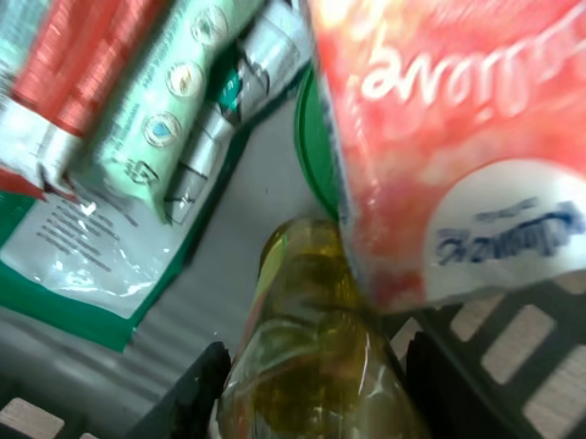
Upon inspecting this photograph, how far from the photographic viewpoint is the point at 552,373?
0.346ft

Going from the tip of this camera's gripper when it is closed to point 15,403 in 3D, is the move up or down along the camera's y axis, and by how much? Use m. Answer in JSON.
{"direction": "down", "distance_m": 0.049}

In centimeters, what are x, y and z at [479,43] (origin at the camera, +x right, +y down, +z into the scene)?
(3.1, -2.9, 6.3)

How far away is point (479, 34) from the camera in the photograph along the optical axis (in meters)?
0.06

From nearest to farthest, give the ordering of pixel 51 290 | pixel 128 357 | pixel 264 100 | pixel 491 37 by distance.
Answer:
1. pixel 491 37
2. pixel 264 100
3. pixel 51 290
4. pixel 128 357

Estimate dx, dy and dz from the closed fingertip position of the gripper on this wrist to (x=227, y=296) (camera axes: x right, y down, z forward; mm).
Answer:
(-37, 4, 101)

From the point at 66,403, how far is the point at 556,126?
0.23m

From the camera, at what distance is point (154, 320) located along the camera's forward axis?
198mm

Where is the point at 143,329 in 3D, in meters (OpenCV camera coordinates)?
(-0.073, 0.054, 0.199)

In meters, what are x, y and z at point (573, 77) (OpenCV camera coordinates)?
(0.048, -0.024, 0.064)

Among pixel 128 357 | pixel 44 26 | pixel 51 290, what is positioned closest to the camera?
pixel 44 26

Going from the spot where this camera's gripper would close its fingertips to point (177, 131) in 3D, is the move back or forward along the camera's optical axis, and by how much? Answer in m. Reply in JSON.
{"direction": "forward", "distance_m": 0.046}

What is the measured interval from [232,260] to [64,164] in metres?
0.08

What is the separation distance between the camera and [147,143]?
139 millimetres

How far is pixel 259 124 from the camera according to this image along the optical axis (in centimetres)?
17.5

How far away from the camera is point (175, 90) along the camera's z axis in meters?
0.14

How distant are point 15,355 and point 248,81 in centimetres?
17.2

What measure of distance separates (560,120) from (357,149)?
36 mm

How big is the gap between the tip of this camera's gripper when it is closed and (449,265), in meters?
0.04

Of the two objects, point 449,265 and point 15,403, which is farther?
point 15,403

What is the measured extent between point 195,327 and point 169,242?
5.1 cm

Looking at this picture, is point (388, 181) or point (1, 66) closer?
point (388, 181)

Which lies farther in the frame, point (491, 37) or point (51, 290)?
point (51, 290)

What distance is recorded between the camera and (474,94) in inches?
2.57

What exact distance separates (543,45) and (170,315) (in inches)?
7.29

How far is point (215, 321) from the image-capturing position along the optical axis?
199mm

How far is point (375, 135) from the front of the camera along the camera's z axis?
68 millimetres
